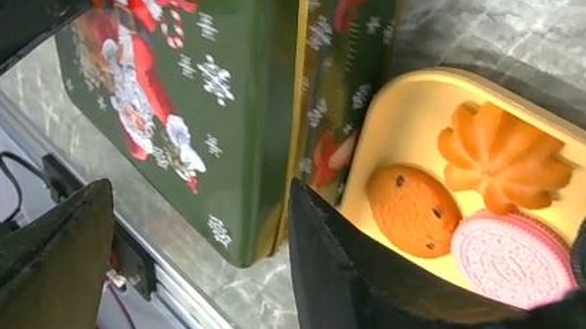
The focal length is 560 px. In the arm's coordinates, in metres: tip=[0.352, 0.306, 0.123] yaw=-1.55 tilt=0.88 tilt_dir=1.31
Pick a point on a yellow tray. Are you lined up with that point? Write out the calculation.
Yellow tray: pixel (413, 107)
Spot straight below the gripper: (406, 70)
Gap right in the picture ≈ 0.004 m
Gap up in the picture ≈ -0.017 m
Picture right, in the arm's axes = (cos(yaw), sin(yaw)) = (cos(-1.55), sin(-1.55)) = (0.021, -1.000)
Picture up, in the arm's axes = (-sin(yaw), cos(yaw)) = (1.000, 0.021)
Move = gap right · picture right + gap up · picture up = 0.004 · (0.021, -1.000) + (-0.017) · (1.000, 0.021) = (-0.017, -0.004) m
New position = tip + move = (0.352, 0.306) + (-0.017, -0.004) = (0.335, 0.302) m
Length of the move = √((-0.017)² + (-0.004)²) = 0.017 m
Lined up (within 0.02 m)? 0.017 < 0.02, so yes
